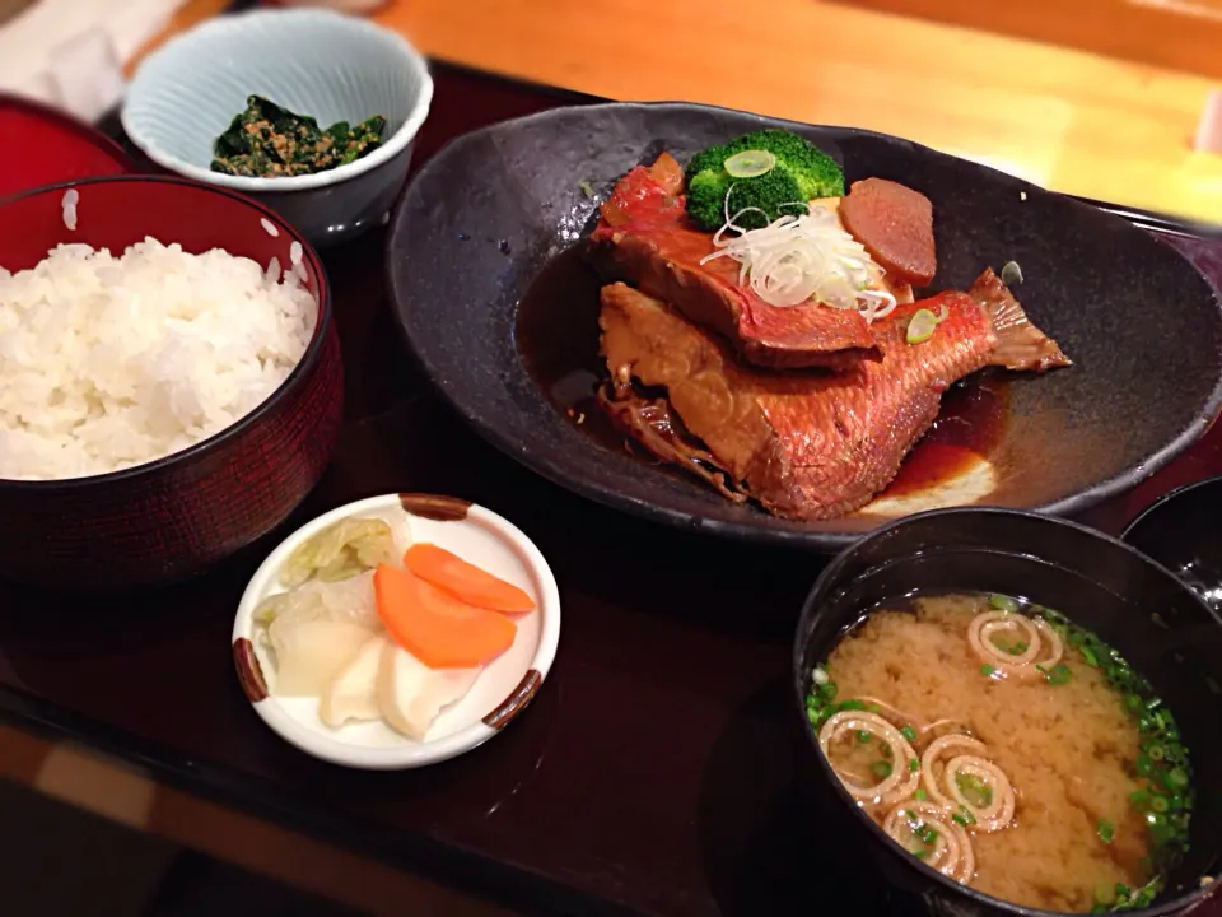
How far does the camera sit from the blue ceramic bowl seen at x=298, y=84? A rough figure will do.
Measured from the camera, the blue ceramic bowl seen at x=298, y=84 is 528 mm away.
How far does the camera sit from the shredded white scallion? A rough figure will do.
Measured from the camera, the shredded white scallion is 467 mm away.
How far does the camera sit from point x=556, y=525? A rough figure will do.
Measured from the camera, point x=556, y=525 is 416 mm away.
How far does the camera sit from the broccoli floret seen at x=763, y=189? A rough figure will do.
Measured from the camera, the broccoli floret seen at x=763, y=189 is 488 mm away.
How far does the camera sit from point x=415, y=226? A rough figure will do.
Measured from the camera, point x=415, y=226 is 469 mm away.
How far does the camera sit from the pickled cabbage? A rough figure will do.
Measured from the camera, the pickled cabbage is 384 mm away.
